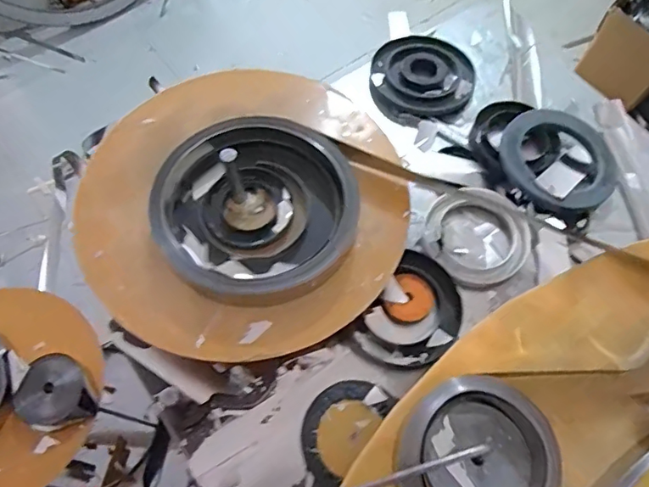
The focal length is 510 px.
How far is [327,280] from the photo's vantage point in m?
0.569

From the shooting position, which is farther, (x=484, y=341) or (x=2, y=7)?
(x=2, y=7)

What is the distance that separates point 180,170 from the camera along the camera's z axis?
592mm

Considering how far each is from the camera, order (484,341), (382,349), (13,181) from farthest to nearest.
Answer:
(13,181) → (382,349) → (484,341)

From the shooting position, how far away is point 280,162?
2.004 feet

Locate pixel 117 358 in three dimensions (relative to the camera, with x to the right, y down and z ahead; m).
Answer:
(-0.534, 0.297, 1.308)

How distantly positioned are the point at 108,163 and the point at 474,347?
48.8 centimetres

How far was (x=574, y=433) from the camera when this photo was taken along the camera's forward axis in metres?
0.503

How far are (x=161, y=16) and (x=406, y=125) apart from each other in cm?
159.1

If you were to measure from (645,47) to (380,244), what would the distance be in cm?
141.5

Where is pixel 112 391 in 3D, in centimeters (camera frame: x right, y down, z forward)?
(-52.5, 36.7, 125.6)

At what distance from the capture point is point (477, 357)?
1.706 ft

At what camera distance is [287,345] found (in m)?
0.540

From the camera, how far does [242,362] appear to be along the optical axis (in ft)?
1.756

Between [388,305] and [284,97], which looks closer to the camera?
[388,305]

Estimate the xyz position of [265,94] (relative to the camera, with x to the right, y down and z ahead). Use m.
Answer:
(-0.079, -0.201, 0.683)

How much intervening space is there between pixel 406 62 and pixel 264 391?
51.7cm

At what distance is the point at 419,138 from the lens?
720mm

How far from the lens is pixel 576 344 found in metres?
0.534

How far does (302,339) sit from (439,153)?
1.100 feet

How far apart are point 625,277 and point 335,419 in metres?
0.354

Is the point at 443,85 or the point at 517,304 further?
the point at 443,85

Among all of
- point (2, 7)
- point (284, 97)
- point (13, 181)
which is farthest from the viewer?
point (2, 7)
